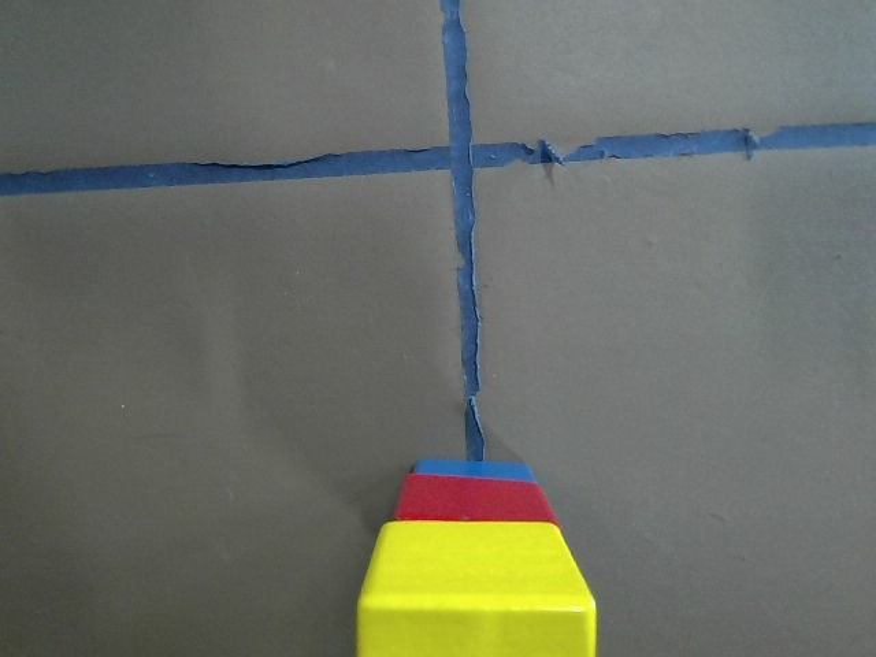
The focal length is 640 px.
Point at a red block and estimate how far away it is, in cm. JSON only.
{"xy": [430, 496], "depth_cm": 22.9}
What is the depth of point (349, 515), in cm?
28.5
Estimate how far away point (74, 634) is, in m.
0.288
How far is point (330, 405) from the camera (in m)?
0.282
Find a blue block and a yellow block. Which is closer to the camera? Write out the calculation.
Blue block: at (430, 466), depth ≈ 27.2 cm
Yellow block: at (452, 589), depth ≈ 15.7 cm
Comparison: 15.7 < 27.2
Closer: yellow block
